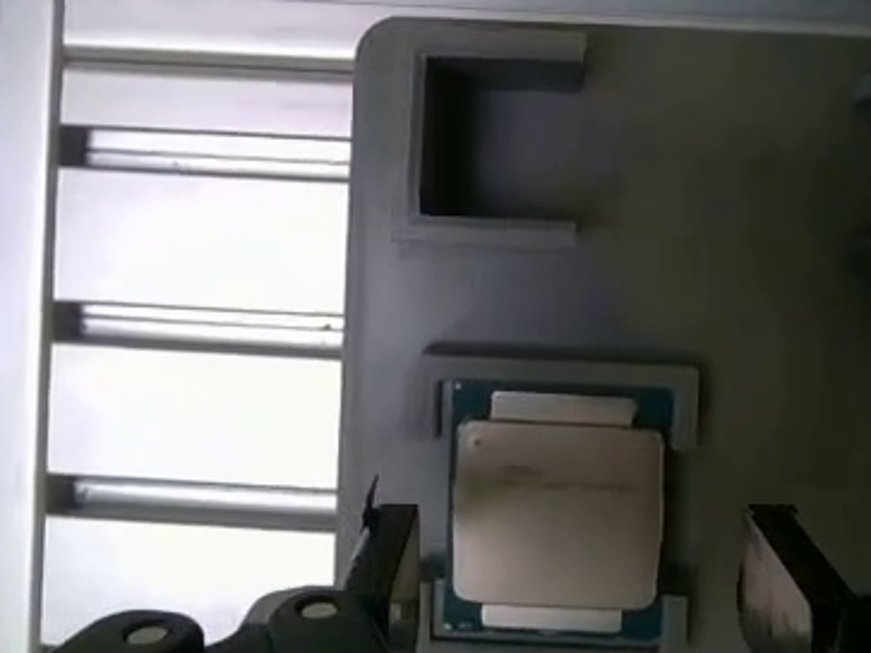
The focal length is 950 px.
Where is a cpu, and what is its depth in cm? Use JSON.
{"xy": [560, 517], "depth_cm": 19.1}
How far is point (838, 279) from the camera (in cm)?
20.3
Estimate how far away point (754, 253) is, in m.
0.203
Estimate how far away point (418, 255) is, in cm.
20.4
